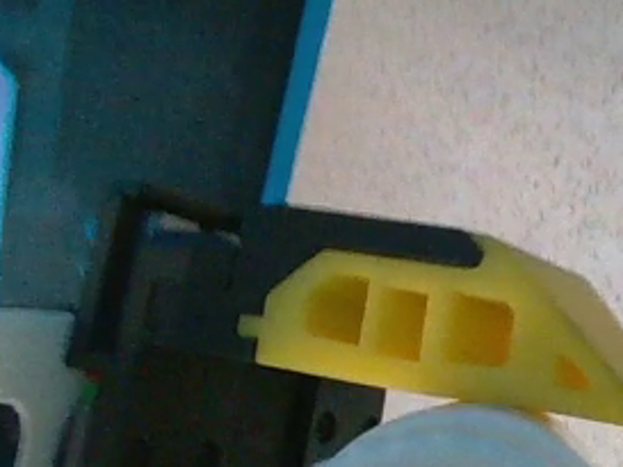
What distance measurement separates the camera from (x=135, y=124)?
2.445 ft

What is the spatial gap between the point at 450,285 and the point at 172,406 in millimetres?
54

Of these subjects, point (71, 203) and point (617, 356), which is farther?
point (71, 203)

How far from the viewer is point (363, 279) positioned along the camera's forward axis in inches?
5.49

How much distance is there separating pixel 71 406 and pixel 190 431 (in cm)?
2.4

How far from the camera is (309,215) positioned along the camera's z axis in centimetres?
14.5

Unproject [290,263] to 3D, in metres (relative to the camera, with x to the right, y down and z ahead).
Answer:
(-0.003, 0.005, 0.144)

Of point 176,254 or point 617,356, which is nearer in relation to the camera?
point 617,356

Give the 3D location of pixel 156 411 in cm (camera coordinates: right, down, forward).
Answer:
(-2.5, 2.9, 15.6)

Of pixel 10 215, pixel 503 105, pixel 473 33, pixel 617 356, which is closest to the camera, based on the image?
pixel 617 356

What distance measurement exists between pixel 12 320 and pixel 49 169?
60.2cm

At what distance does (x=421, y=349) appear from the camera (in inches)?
5.38

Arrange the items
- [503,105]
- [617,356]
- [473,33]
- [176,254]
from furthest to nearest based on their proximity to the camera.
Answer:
[473,33]
[503,105]
[176,254]
[617,356]

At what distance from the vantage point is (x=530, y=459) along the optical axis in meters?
0.083

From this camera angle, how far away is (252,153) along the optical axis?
2.594 feet

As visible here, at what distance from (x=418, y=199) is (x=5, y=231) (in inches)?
14.47

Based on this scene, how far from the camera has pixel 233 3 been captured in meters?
0.726

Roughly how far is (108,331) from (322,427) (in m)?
0.048

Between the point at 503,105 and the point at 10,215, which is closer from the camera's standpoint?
the point at 503,105

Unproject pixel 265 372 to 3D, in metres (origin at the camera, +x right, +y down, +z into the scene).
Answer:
(-0.008, 0.026, 0.173)

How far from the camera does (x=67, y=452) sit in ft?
0.561

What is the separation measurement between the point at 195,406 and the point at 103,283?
0.027 m

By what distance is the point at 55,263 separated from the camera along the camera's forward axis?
30.57 inches
